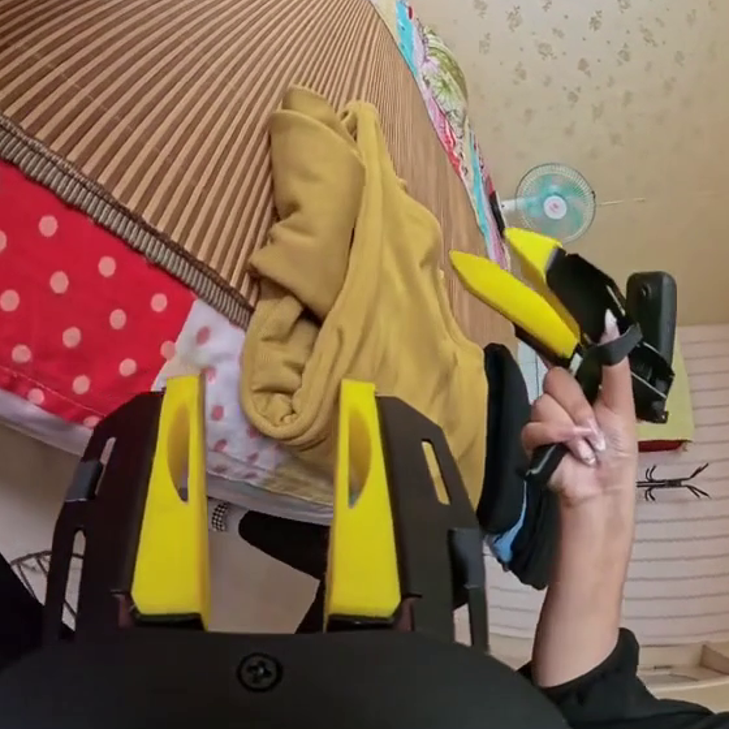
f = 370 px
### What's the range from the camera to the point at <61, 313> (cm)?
Approximately 16.9 cm.

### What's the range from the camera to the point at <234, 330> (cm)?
Approximately 28.5 cm.

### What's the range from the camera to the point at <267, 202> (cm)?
Approximately 33.3 cm.

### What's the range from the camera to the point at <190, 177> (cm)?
Approximately 24.7 cm.

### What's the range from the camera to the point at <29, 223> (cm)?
Approximately 14.3 cm.

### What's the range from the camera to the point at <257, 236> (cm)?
Approximately 31.3 cm.

